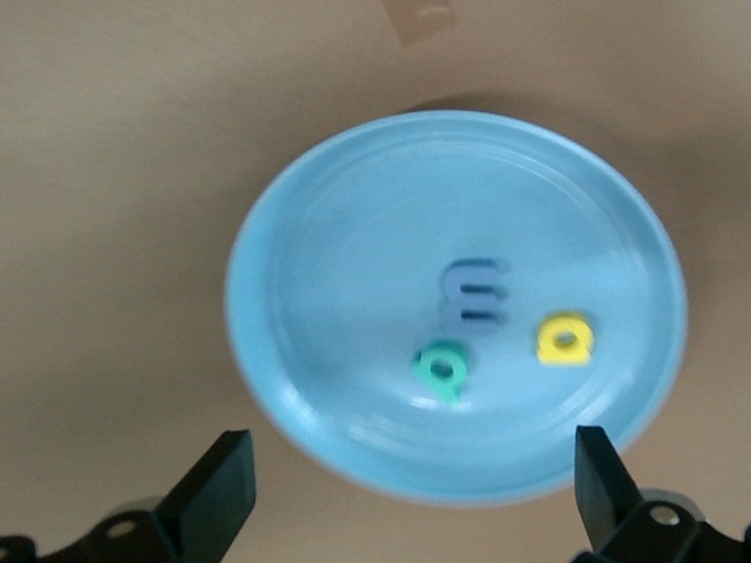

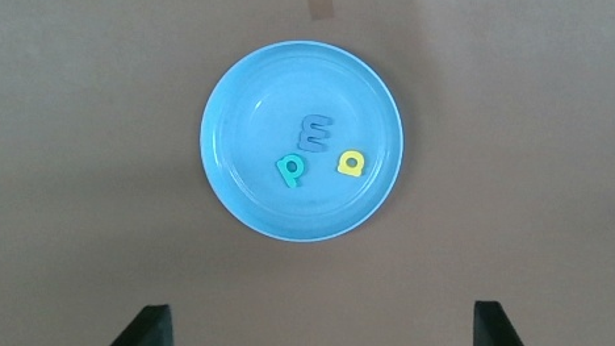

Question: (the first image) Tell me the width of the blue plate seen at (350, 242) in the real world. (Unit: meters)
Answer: 0.198 m

